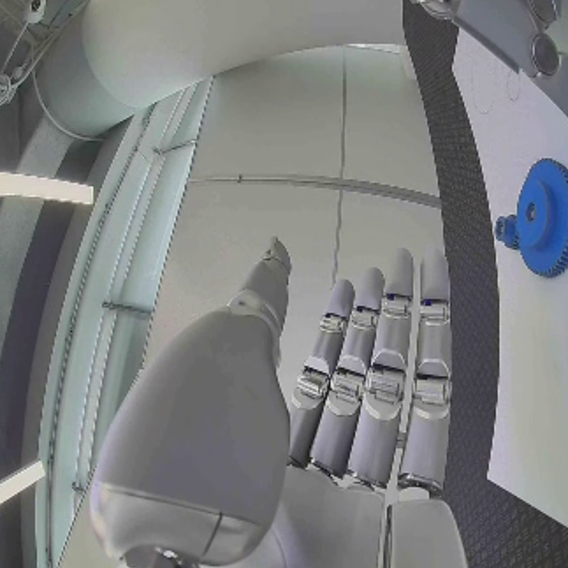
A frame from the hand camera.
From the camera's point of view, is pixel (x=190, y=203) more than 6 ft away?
no

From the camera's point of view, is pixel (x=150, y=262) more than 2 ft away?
yes

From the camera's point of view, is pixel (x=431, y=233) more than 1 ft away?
yes

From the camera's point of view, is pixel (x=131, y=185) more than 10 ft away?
no

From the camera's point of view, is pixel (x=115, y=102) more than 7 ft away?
no

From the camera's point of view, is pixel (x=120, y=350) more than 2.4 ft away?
yes

